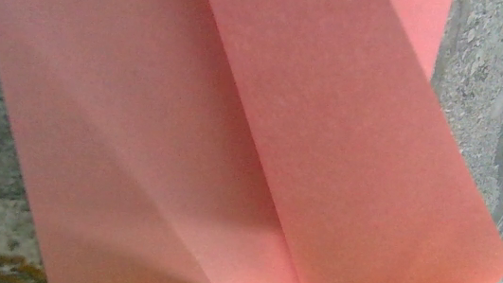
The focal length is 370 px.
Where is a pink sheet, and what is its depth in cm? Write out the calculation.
Pixel: (159, 226)
Opposite edges: (26, 183), (472, 183)
Size in the image = 472 - 26 = 446 px
True size ≈ 8.2 cm
Distance from the camera = focal length · true size / size in the image = 370 · 8.2 / 446 = 6.8 cm
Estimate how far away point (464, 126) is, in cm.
13.5
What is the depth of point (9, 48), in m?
0.04
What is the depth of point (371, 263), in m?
0.09
